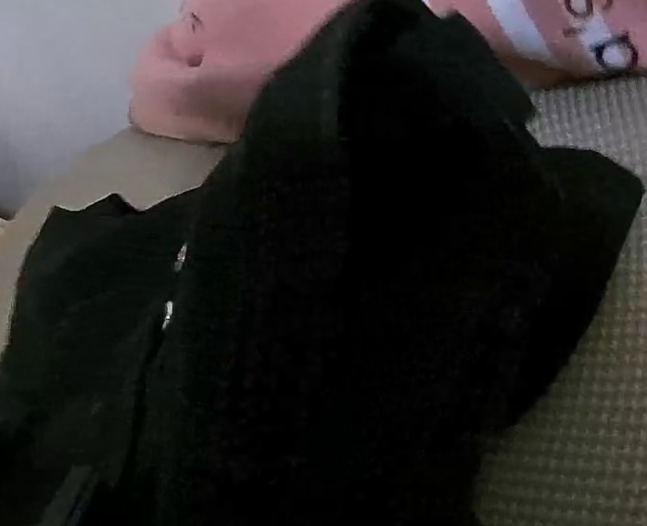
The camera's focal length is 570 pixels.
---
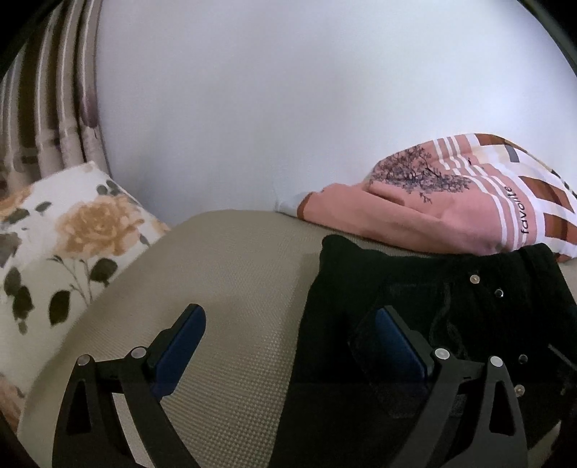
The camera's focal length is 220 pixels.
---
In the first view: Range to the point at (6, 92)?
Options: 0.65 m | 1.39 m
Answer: 0.65 m
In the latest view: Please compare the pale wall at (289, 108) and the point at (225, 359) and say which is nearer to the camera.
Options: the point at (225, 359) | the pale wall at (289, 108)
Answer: the point at (225, 359)
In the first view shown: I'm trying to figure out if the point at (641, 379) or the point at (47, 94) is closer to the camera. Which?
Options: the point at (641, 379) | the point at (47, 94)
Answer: the point at (641, 379)
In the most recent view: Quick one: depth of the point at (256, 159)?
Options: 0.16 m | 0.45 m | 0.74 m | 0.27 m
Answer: 0.45 m
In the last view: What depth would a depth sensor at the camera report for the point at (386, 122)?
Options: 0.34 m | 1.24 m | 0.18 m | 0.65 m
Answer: 0.34 m
